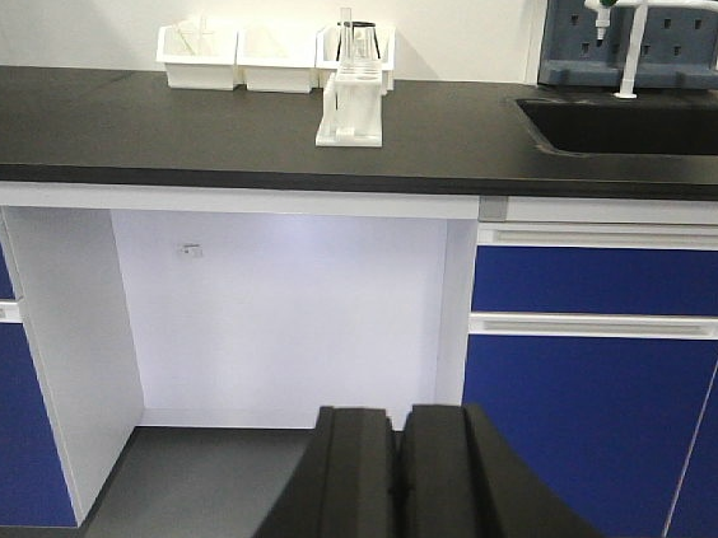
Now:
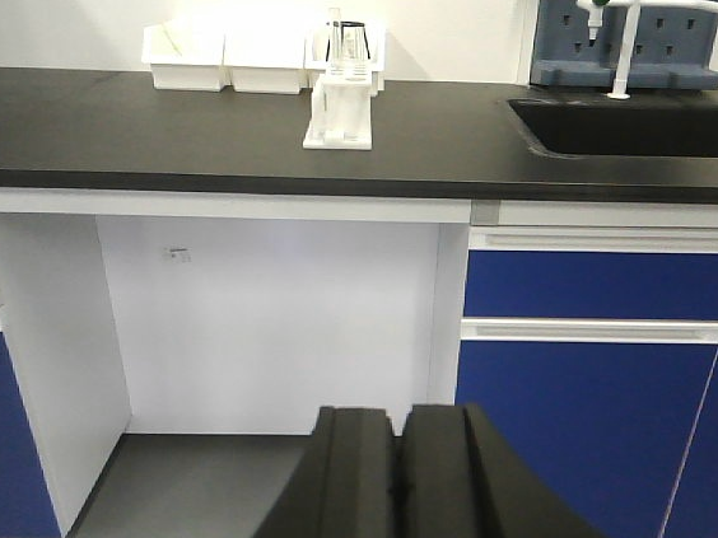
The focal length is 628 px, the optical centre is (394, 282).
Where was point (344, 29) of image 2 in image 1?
[355, 29]
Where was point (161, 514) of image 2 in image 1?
[172, 505]
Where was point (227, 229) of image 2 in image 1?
[239, 225]
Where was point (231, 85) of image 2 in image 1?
[243, 84]
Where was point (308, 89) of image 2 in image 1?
[319, 89]
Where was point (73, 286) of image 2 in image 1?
[88, 281]
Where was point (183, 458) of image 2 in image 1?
[195, 451]
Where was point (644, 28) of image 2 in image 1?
[652, 29]
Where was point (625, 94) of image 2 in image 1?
[633, 94]
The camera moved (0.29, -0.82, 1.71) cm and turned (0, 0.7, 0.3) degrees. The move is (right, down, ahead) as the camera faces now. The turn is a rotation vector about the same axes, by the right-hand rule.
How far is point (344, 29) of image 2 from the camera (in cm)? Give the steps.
Same point in image 1: (355, 29)
Lens distortion: small
With the camera's turn undone = (355, 29) rotated by (0, -0.7, -0.3) degrees = (346, 29)
Disparity in x = 346 - 344 = 2 px, too small to triangulate
Estimated depth: about 127.2 cm
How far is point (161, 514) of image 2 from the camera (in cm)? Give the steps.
Same point in image 1: (172, 505)
Lens distortion: small
With the camera's turn undone = (172, 505) rotated by (0, -0.7, -0.3) degrees = (165, 507)
Disparity in y = 507 - 514 = -7 px, too small to triangulate
Estimated depth: about 124.1 cm
